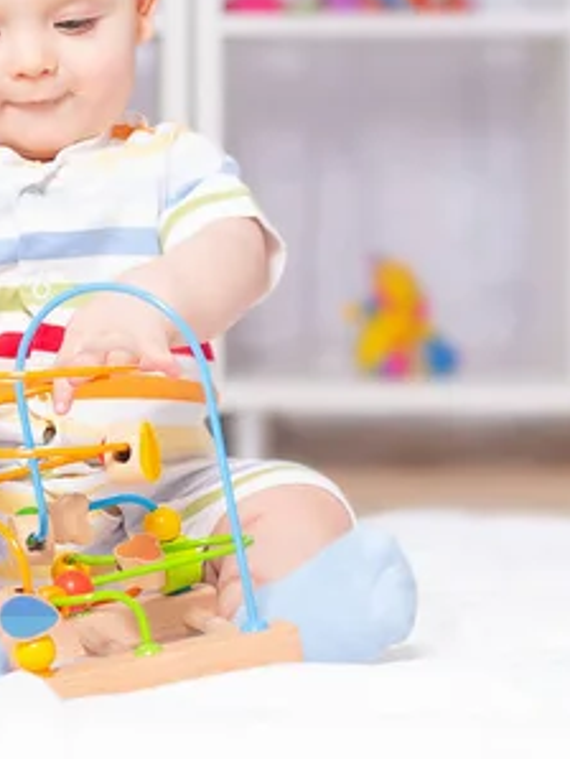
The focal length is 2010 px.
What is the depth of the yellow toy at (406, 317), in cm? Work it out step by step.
Endpoints: (395, 258), (395, 377)
Actual span ≈ 14.0 cm
Span in the image = 377 - 258 = 119 px
Distance = focal length × actual span / span in the image = 2010 × 14.0 / 119 = 236.5 cm
